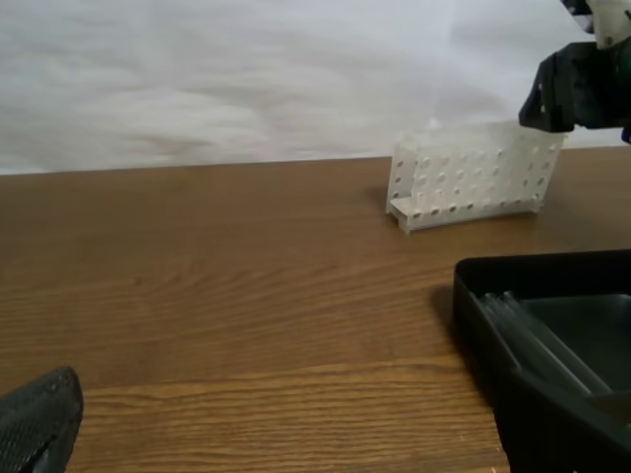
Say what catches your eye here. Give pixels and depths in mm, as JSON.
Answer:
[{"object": "tray", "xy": [610, 327], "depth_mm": 354}]

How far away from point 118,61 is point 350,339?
1.490ft

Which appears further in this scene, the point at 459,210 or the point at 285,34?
the point at 285,34

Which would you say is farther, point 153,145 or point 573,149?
point 573,149

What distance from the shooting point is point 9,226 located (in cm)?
45.7

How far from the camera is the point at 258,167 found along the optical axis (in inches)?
23.80

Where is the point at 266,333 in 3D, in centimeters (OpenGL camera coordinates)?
(-4.0, -7.7, -33.6)

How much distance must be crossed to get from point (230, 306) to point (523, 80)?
0.53m

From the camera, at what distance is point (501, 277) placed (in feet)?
1.19

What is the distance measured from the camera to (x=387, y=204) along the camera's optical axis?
1.600ft

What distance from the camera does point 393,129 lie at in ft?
2.08

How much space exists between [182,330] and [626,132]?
16.27 inches

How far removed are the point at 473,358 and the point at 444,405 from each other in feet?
0.17

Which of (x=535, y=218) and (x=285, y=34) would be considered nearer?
(x=535, y=218)

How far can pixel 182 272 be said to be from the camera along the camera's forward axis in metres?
0.40

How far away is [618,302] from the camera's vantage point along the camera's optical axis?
379mm

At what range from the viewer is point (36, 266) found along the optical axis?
1.306ft

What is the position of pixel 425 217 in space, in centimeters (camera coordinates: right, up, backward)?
(11.7, 2.0, -46.6)
